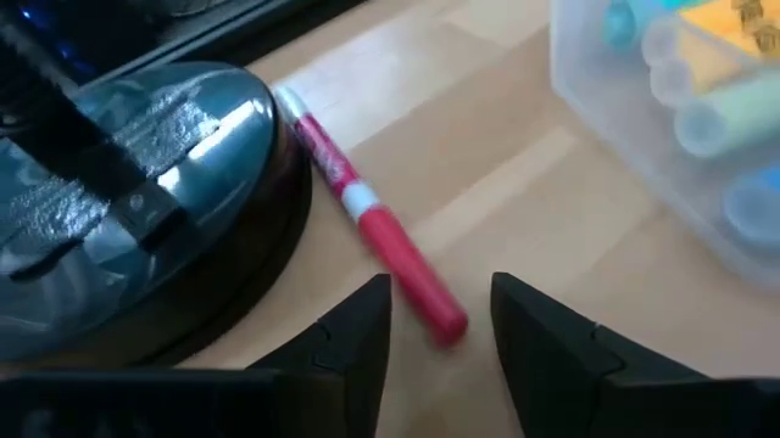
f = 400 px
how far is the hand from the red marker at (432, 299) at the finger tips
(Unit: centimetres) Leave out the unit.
0.4

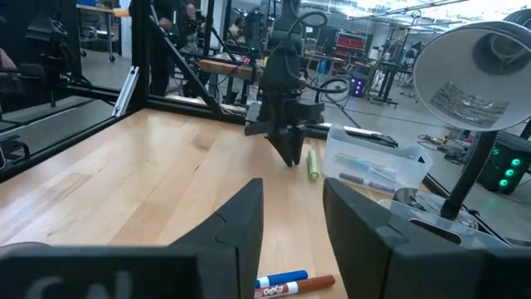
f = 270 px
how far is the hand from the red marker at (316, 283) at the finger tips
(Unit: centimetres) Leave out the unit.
24.1

